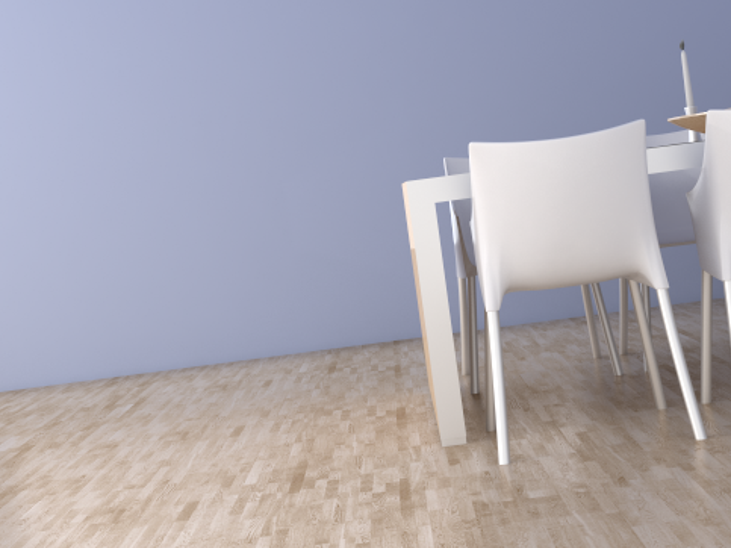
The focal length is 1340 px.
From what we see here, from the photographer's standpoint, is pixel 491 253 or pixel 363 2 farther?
pixel 363 2

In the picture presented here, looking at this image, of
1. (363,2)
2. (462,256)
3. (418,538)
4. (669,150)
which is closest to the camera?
(418,538)

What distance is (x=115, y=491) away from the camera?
361cm

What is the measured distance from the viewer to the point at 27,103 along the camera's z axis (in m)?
6.30

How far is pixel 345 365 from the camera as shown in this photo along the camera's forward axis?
18.5 feet

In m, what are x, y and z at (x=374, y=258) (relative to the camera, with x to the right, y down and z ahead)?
(0.04, -0.08, 6.32)

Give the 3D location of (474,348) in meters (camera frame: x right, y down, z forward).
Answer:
(0.36, 0.25, 4.47)

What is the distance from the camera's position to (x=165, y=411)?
5010 millimetres

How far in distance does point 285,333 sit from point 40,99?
161 cm

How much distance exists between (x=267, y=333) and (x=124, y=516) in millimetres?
3084

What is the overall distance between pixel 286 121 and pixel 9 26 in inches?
54.9

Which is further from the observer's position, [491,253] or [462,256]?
[462,256]

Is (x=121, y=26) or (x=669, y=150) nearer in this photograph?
(x=669, y=150)

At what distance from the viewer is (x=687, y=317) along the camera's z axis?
5755 mm

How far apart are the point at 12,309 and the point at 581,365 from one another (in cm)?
291

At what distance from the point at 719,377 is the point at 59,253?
337 cm

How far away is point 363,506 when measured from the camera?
3067mm

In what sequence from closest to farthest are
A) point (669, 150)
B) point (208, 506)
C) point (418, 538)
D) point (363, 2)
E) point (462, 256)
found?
point (418, 538)
point (208, 506)
point (669, 150)
point (462, 256)
point (363, 2)

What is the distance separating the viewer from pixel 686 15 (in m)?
6.22

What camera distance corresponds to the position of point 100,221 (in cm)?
632

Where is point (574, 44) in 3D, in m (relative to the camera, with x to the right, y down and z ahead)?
(0.97, -1.07, 6.24)

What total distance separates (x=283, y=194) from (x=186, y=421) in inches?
73.5

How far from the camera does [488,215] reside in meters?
3.37
